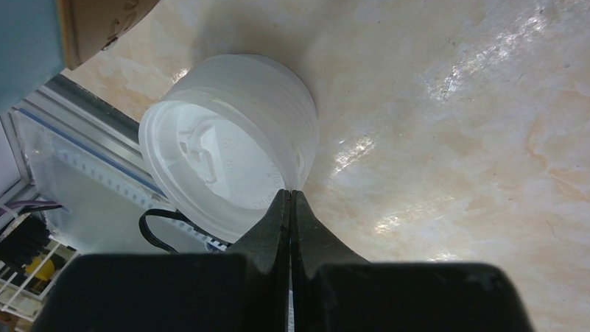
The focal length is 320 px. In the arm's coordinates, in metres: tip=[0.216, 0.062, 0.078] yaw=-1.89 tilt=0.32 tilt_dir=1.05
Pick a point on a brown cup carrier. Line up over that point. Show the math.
Brown cup carrier: pixel (107, 4)
Going straight down, the gripper lands at: (306, 158)
Offset right in the image ≈ -0.033 m
Offset up in the image ≈ 0.094 m
Image right, in the arm's axes = (cos(yaw), sin(yaw)) = (cos(-1.89), sin(-1.89)) = (-0.314, -0.949)
Image up, in the arm's axes = (-sin(yaw), cos(yaw)) = (0.949, -0.314)
Move = offset right × image right + offset up × image up = -0.033 × (-0.314, -0.949) + 0.094 × (0.949, -0.314) = (0.100, 0.002) m
Target = tip + move = (0.216, 0.062) + (0.100, 0.002) = (0.316, 0.064) m
Distance to move = √(0.100² + 0.002²) = 0.100 m
Lined up already (within 0.02 m)? 0.100 ≥ 0.02, so no
